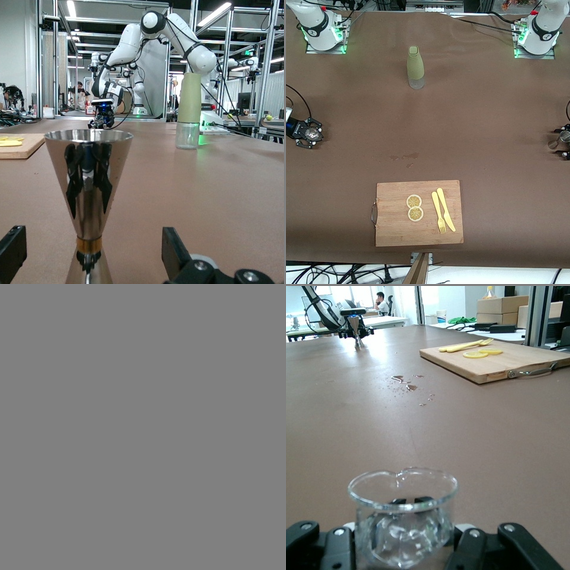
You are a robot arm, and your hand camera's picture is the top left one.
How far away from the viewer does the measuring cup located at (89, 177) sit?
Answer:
Estimated at 11.3 cm.
